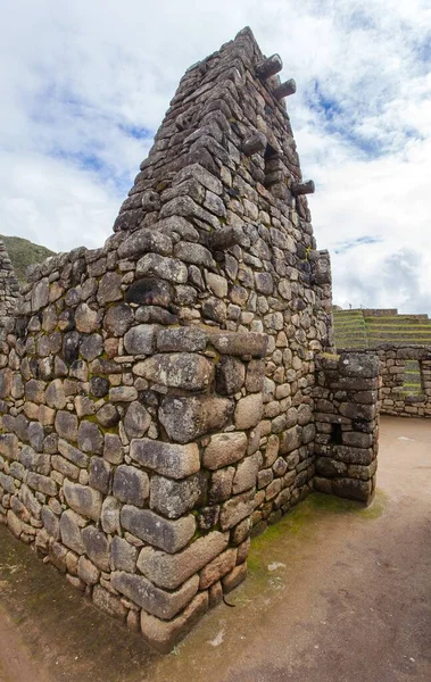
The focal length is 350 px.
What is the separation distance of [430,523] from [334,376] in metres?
2.45

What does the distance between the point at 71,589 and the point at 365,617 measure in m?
2.90

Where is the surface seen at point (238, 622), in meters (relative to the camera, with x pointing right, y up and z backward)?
(0.20, -2.52, -3.12)

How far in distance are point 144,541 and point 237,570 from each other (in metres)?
1.23

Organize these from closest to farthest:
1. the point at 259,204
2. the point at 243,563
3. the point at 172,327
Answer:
the point at 172,327
the point at 243,563
the point at 259,204

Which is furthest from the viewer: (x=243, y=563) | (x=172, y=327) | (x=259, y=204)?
(x=259, y=204)

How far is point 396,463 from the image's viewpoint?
7.72 meters

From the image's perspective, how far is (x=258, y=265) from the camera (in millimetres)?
4461

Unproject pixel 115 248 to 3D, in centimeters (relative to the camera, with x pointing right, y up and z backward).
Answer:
(-94, 87, -326)

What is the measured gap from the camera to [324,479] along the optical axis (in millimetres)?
5797

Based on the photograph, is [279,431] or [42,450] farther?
[279,431]

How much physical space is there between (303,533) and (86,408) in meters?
3.39

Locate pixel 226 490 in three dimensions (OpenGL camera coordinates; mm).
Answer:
(103, -1351, -3148)

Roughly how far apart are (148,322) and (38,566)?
3283 mm

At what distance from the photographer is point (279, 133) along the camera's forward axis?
5.61 meters

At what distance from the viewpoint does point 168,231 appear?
3.17 m

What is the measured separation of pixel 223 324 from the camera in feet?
12.2

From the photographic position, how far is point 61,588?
360 centimetres

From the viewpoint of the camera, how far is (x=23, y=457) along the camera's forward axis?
4359 mm

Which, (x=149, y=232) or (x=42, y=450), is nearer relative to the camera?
(x=149, y=232)

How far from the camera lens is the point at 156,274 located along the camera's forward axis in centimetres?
292

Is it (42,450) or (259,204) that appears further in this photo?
(259,204)

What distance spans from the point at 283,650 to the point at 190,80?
7154 millimetres
